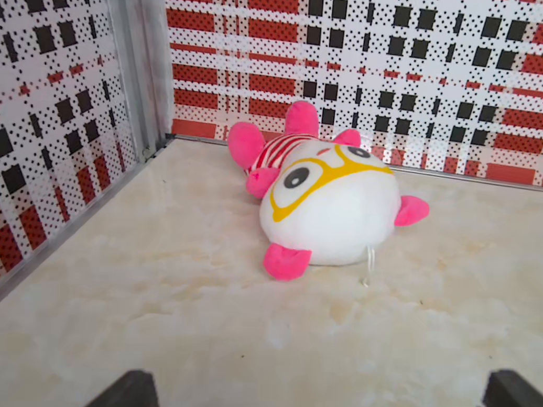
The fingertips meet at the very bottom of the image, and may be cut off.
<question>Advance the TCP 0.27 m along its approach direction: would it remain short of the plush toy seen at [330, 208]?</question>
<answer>No.</answer>
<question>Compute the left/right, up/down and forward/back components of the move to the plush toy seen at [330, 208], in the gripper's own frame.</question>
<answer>It's 0.012 m to the right, 0.044 m down and 0.173 m forward in the gripper's frame.</answer>
